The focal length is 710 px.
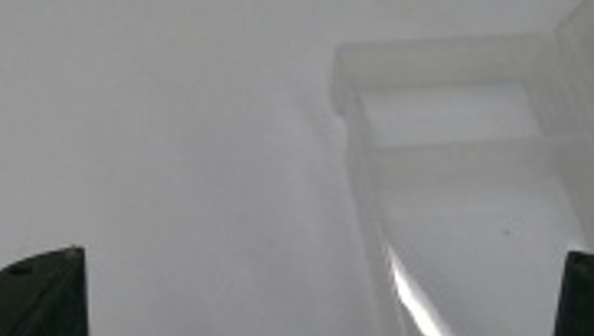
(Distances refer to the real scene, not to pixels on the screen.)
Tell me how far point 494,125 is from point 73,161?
0.137 m

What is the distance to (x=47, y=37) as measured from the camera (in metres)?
0.248

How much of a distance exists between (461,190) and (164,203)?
92 millimetres

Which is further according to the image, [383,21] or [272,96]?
[383,21]

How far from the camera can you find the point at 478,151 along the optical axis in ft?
0.766

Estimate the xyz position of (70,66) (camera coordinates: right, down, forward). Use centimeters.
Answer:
(-7.7, -3.4, 24.1)

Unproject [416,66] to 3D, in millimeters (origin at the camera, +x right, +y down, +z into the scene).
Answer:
(39, -33, 245)

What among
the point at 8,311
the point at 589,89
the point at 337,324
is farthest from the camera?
the point at 589,89

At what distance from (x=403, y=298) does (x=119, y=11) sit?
0.145m

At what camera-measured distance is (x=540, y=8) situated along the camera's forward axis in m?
0.282

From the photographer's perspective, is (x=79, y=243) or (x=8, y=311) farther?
(x=79, y=243)

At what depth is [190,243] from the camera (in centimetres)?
20.5

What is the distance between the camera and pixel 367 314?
0.644 ft

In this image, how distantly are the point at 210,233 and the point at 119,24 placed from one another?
0.093m

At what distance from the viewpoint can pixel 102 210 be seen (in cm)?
20.8

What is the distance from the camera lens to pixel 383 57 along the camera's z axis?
24.1 cm

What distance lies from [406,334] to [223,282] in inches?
2.06

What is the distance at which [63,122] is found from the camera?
22.6 centimetres

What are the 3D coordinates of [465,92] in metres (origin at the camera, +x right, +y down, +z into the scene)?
(0.057, -0.025, 0.249)

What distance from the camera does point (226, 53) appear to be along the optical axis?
0.252 m

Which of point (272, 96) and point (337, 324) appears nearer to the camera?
point (337, 324)

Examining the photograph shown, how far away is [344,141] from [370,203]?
30mm

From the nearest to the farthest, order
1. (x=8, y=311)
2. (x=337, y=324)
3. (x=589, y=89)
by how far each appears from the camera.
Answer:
1. (x=8, y=311)
2. (x=337, y=324)
3. (x=589, y=89)
